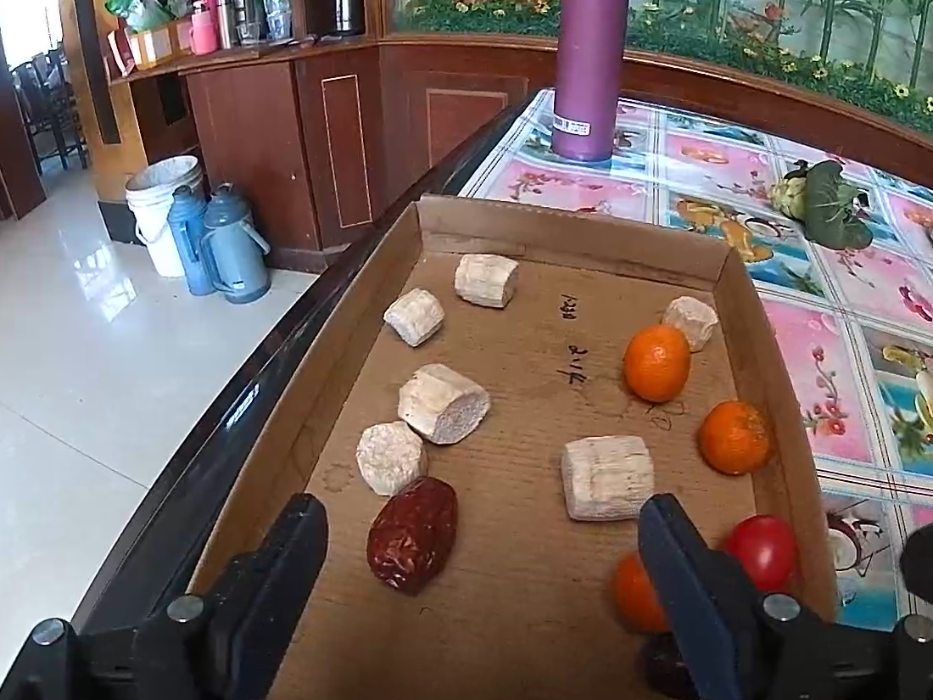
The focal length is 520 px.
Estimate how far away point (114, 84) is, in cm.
127.4
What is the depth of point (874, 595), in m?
0.163
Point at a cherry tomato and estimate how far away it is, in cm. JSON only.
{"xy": [762, 551], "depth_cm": 15.6}
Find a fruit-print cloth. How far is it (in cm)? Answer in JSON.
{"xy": [911, 384], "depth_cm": 25.6}
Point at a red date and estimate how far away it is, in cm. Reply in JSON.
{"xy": [415, 546], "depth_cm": 16.2}
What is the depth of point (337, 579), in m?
0.175
